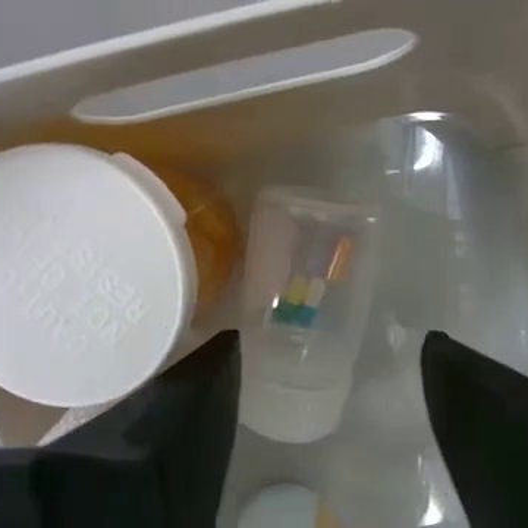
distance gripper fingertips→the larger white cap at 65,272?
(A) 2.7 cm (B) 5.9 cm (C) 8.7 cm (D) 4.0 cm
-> (B) 5.9 cm
